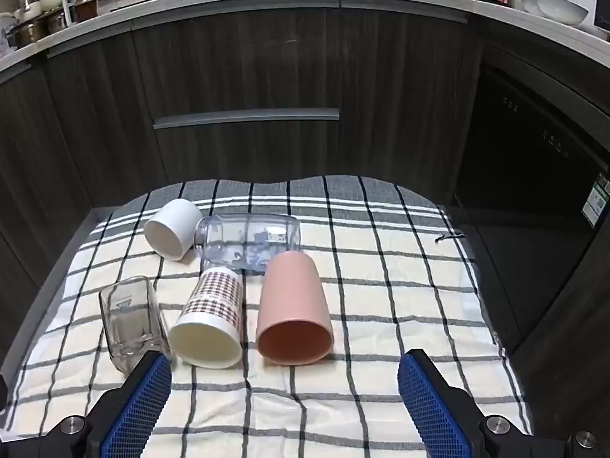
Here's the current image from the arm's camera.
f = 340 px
**Question:** Suppose the image is cut down the middle and the two halves trade places. Would the white cup at (169, 233) then sit in the left-hand half?
(A) no
(B) yes
**Answer:** (A)

**Question:** If I add a logo on one half, which half makes it overlap the white cup at (169, 233), left or right?
(A) right
(B) left
**Answer:** (B)

**Question:** To fix the centring error on the brown-patterned paper cup at (206, 333), should the camera be rotated left or right?
(A) left
(B) right
**Answer:** (A)

**Question:** With y growing downward, would a filter keeping objects whose y is smaller than the y of the pink cup at (296, 333) keep the white cup at (169, 233)?
(A) no
(B) yes
**Answer:** (B)

